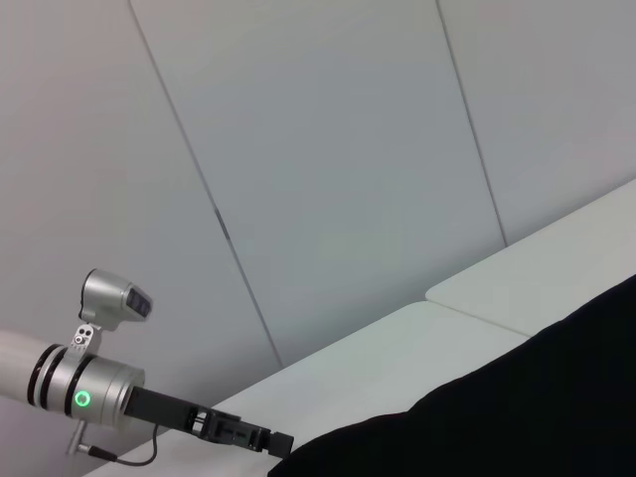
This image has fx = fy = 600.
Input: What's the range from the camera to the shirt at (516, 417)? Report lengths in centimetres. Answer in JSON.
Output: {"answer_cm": 51.6}
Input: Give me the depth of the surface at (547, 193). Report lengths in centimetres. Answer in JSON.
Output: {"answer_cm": 93.3}
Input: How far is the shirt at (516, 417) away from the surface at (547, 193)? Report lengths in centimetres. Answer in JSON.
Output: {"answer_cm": 50.6}
